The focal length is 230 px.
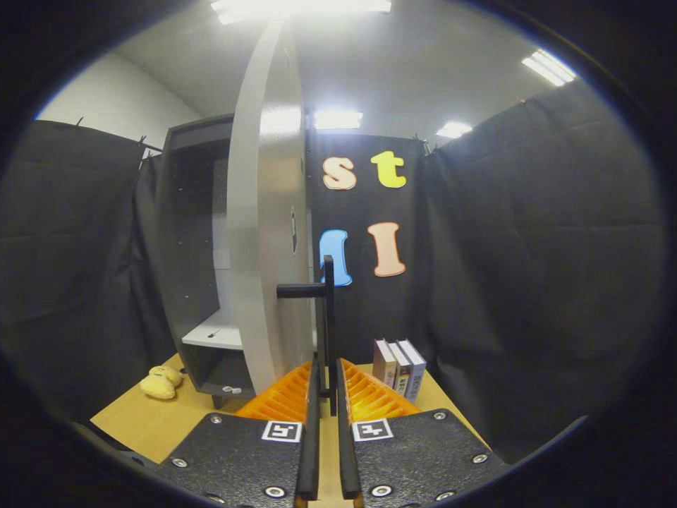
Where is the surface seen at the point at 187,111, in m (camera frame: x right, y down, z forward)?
(-1.682, -1.896, 1.686)

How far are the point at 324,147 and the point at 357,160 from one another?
214 millimetres

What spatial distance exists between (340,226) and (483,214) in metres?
0.72

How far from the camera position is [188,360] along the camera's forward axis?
0.45 meters

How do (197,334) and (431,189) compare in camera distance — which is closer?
(197,334)

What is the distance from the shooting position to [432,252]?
1.14 metres

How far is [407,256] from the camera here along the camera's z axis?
46.70 inches

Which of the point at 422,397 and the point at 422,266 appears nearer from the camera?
the point at 422,397

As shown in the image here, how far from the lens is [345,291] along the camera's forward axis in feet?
3.87

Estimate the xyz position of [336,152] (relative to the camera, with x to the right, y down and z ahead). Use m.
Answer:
(-0.005, -0.675, 1.225)

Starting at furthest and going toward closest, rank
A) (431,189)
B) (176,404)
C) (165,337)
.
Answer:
1. (431,189)
2. (165,337)
3. (176,404)

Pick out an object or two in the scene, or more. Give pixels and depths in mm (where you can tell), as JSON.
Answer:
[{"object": "pale shelf", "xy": [215, 331], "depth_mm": 532}, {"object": "cabinet", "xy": [194, 247], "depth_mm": 586}, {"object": "tan table", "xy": [154, 423]}, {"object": "small yellow plush toy", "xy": [161, 382], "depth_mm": 466}, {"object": "door", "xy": [267, 233]}, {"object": "handle", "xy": [328, 331]}]

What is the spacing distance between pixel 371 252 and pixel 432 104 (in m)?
2.48

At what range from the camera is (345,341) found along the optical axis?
115.9 centimetres

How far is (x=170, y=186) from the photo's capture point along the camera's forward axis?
44.1 centimetres

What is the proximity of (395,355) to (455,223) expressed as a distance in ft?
2.68

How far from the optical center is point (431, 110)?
7.219ft

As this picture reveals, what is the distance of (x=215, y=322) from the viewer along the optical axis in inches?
23.24
